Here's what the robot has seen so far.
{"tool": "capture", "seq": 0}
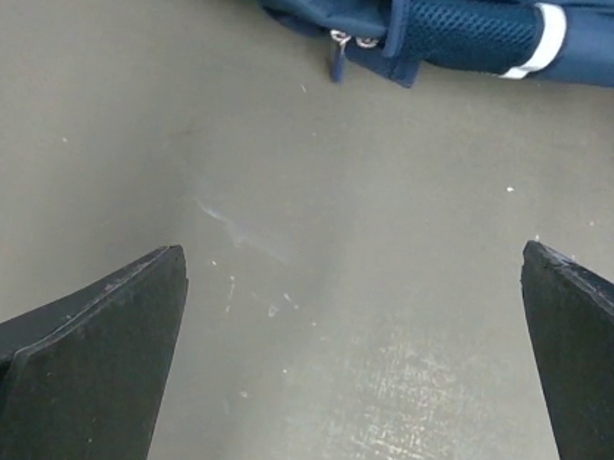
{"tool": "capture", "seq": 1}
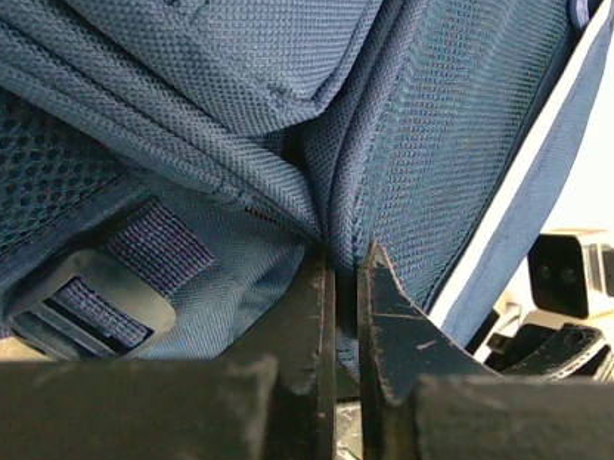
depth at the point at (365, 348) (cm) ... 8.6
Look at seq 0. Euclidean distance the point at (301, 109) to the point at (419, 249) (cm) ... 10.7
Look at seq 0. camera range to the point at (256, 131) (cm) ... 32.3
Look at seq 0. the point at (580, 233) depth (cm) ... 36.3
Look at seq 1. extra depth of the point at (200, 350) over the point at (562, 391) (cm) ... 12.2
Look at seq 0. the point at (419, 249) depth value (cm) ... 33.7
